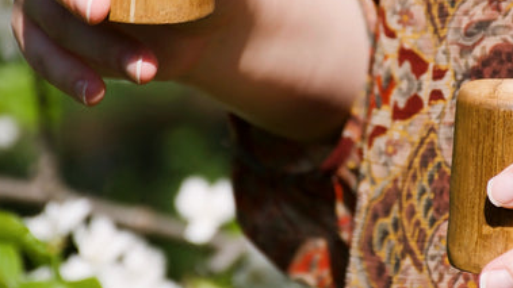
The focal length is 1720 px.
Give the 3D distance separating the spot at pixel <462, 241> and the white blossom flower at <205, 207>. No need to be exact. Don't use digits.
Thirty-three centimetres
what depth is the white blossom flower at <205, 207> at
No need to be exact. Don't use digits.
Seventy-five centimetres
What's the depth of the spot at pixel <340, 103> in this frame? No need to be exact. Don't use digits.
Fifty-five centimetres
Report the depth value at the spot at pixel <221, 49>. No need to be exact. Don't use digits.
Fifty-one centimetres
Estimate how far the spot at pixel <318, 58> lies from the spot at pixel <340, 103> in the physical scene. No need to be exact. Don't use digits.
Two centimetres
